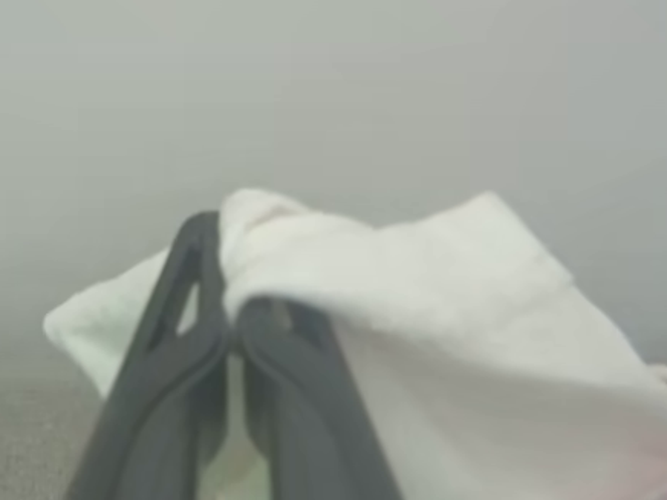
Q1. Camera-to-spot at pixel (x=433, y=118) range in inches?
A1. 22.0 in

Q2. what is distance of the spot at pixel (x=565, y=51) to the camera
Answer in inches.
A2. 21.6 in

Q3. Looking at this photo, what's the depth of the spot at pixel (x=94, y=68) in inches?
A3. 19.3 in

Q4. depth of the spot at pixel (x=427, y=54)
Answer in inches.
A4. 20.8 in

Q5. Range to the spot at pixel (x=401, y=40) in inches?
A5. 20.5 in

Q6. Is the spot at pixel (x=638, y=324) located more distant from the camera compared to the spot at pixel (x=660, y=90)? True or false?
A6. True

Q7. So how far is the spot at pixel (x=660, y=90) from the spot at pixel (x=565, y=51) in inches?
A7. 3.6 in

